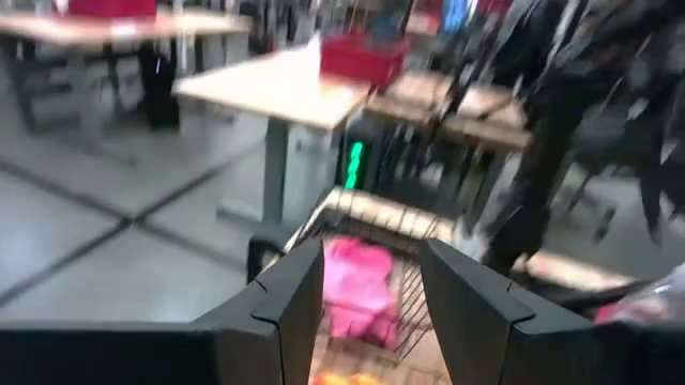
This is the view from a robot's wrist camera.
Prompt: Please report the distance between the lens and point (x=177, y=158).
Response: 106.8 inches

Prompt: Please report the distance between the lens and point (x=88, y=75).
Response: 96.5 inches

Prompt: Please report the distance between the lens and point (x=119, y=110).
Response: 129.3 inches

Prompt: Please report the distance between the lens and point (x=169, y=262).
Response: 69.9 inches

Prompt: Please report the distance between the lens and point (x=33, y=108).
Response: 108.1 inches

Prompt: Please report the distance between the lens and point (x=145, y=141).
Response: 112.9 inches

